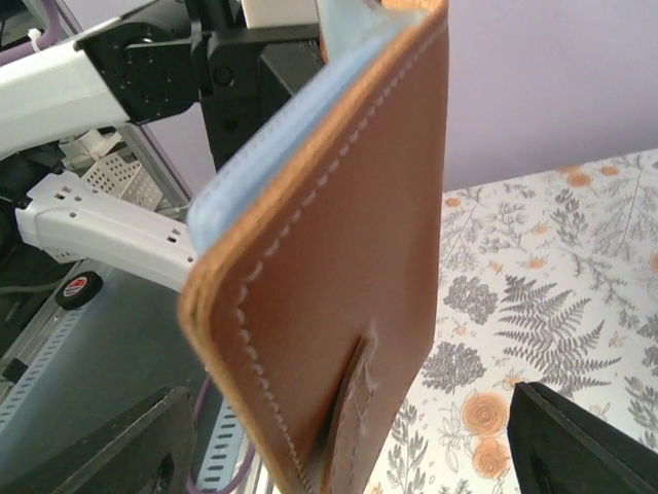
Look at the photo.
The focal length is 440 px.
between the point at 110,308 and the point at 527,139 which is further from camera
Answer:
The point at 110,308.
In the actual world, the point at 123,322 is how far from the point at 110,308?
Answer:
Roughly 6.2 cm in a straight line.
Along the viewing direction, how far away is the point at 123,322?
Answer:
That's 69.2 cm.
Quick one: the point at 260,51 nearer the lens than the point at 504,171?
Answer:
yes
